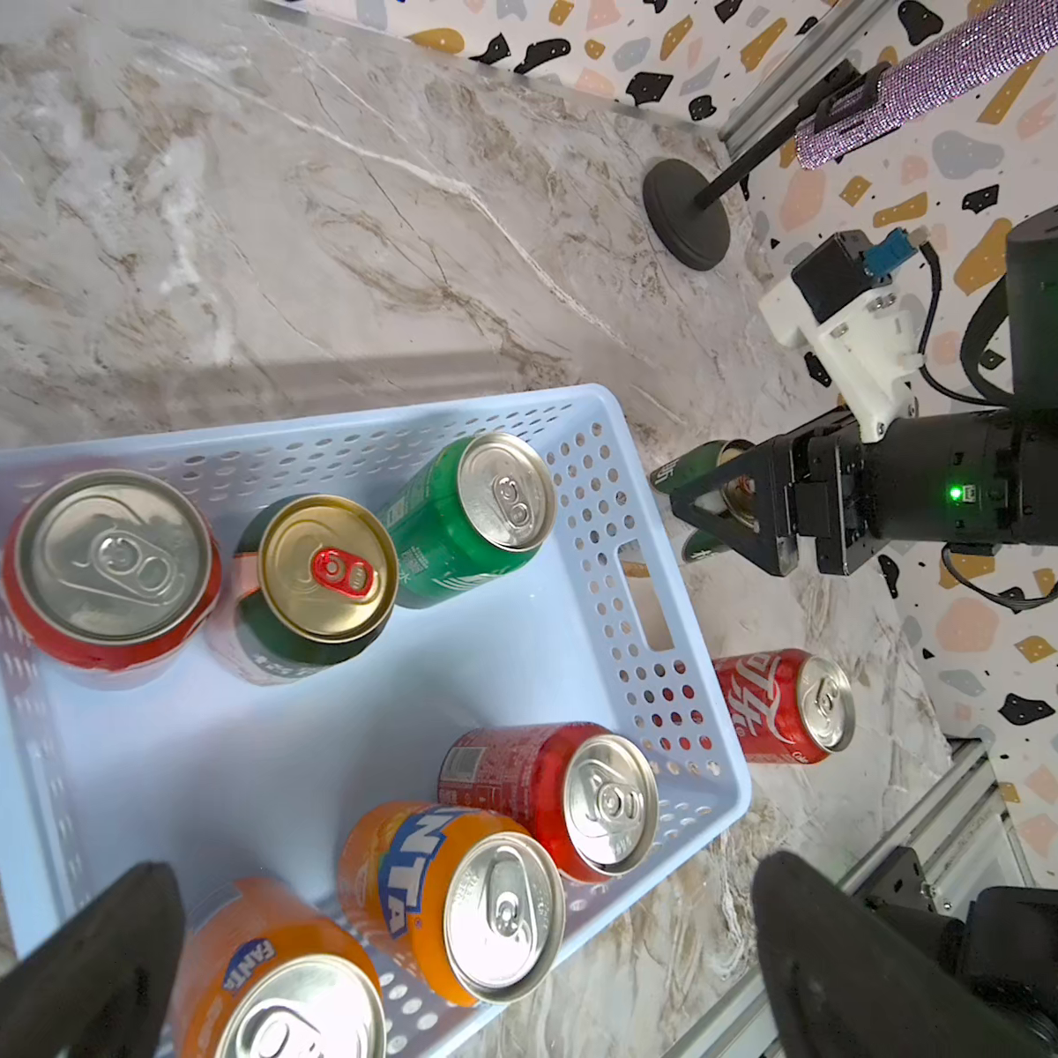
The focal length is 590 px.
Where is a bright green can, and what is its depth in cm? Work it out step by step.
Location: (472, 516)
Opposite edges: (437, 455), (491, 578)
Span in the image = sqrt((491 - 437)^2 + (578 - 455)^2) = 134 px
True span: about 5.8 cm
Depth = focal length * true span / span in the image = 590 * 5.8 / 134 = 25.5 cm
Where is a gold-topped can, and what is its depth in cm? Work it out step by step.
Location: (308, 607)
Opposite edges: (233, 567), (386, 621)
Span in the image = sqrt((386 - 233)^2 + (621 - 567)^2) = 162 px
True span: about 5.9 cm
Depth = focal length * true span / span in the image = 590 * 5.9 / 162 = 21.5 cm
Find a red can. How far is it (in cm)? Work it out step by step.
Location: (784, 689)
Opposite edges: (732, 716), (850, 697)
Span in the image = sqrt((850 - 732)^2 + (716 - 697)^2) = 120 px
True span: about 7.3 cm
Depth = focal length * true span / span in the image = 590 * 7.3 / 120 = 35.9 cm
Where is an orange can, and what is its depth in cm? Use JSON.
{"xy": [449, 883], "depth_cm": 21.6}
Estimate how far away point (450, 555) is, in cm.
27.2
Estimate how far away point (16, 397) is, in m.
0.285
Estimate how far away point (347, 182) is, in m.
0.413
